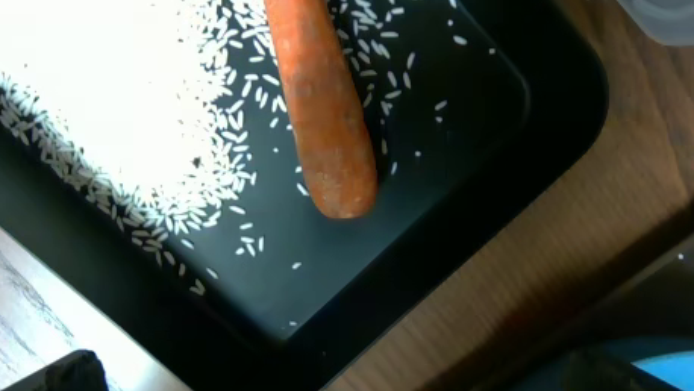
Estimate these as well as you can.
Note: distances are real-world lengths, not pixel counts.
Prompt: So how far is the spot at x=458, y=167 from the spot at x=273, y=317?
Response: The distance from the spot at x=458, y=167 to the spot at x=273, y=317 is 10.4 centimeters.

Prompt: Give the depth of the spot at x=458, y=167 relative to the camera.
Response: The photo places the spot at x=458, y=167 at a depth of 21.1 centimeters.

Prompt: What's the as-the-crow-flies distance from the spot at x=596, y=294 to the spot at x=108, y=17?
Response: The actual distance between the spot at x=596, y=294 and the spot at x=108, y=17 is close to 24.3 centimeters.

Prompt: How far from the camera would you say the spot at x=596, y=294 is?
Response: The spot at x=596, y=294 appears at a camera distance of 23.2 centimeters.

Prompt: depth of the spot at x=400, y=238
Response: The spot at x=400, y=238 appears at a camera distance of 21.5 centimeters.

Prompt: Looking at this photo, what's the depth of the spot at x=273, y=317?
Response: The spot at x=273, y=317 has a depth from the camera of 21.8 centimeters.

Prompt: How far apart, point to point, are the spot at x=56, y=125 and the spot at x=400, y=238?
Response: The spot at x=56, y=125 and the spot at x=400, y=238 are 14.9 centimeters apart.

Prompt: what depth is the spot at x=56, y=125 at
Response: The spot at x=56, y=125 lies at roughly 19.3 centimeters from the camera.

